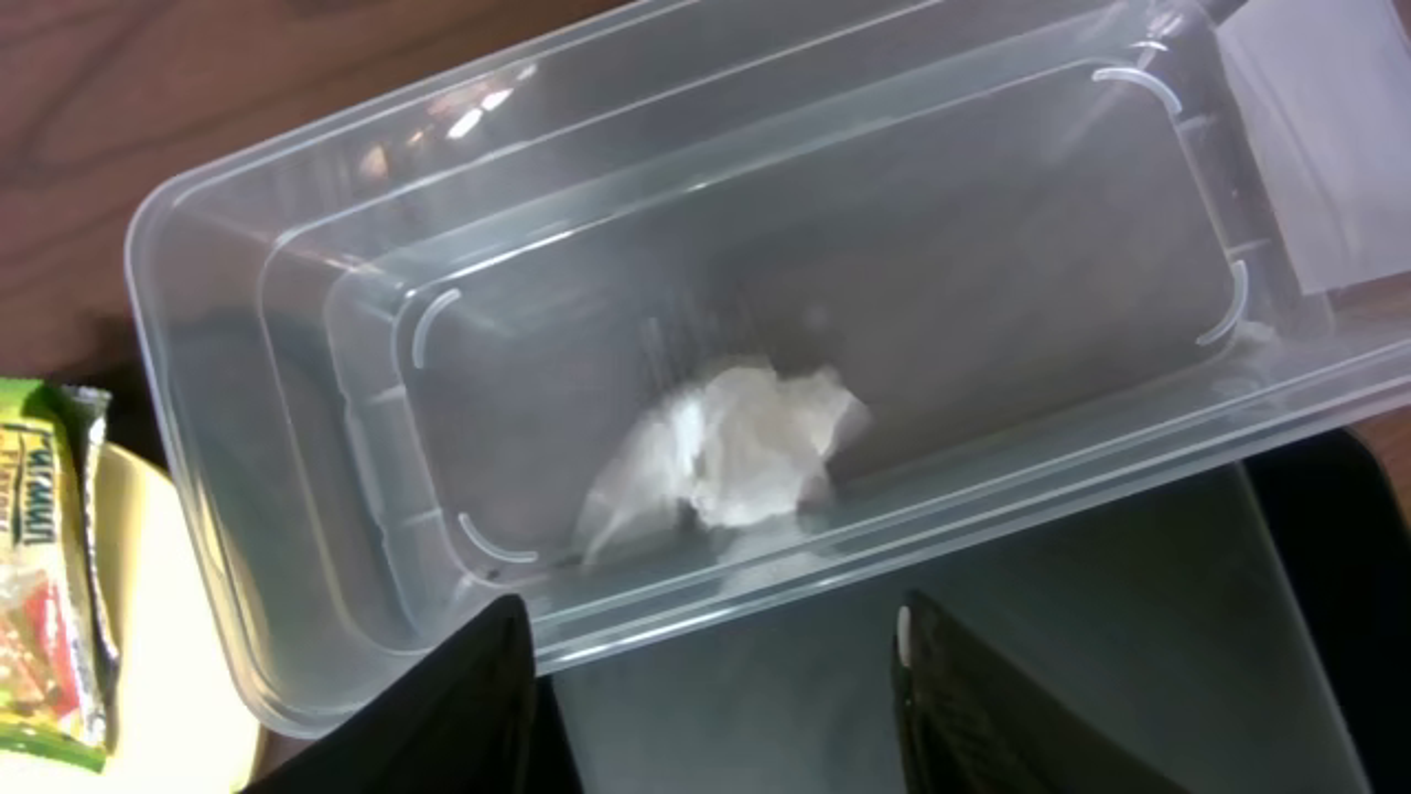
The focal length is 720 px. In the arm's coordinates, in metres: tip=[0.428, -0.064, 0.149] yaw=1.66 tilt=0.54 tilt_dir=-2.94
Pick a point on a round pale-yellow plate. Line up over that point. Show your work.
Round pale-yellow plate: at (188, 728)
Where the gripper would land: (720, 579)
Offset right in the image ~ -0.193 m
Offset up in the image ~ -0.068 m
Image right, in the arm's axes = (cos(yaw), sin(yaw)) = (cos(1.66), sin(1.66)) = (-0.089, 0.996)
Image up, in the arm's axes = (-sin(yaw), cos(yaw)) = (-0.996, -0.089)
Move = offset right * image right + offset up * image up = -0.193 * (-0.089, 0.996) + (-0.068) * (-0.996, -0.089) = (0.085, -0.186) m
Target = tip + move = (0.428, -0.064) + (0.085, -0.186) = (0.513, -0.250) m
Length of the move = sqrt(0.085**2 + (-0.186)**2) = 0.205 m
Lined up before moving (within 0.02 m)? 0.205 >= 0.02, so no
